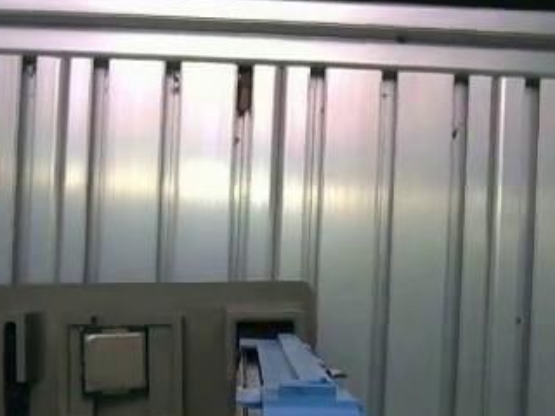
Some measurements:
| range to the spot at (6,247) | 37.3 cm. |
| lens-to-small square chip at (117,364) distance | 35.3 cm. |
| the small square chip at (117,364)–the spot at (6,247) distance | 9.2 cm. |
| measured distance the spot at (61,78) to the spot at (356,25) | 16.6 cm. |
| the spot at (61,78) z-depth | 38.6 cm. |
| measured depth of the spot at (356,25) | 39.3 cm. |
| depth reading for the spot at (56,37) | 38.6 cm. |
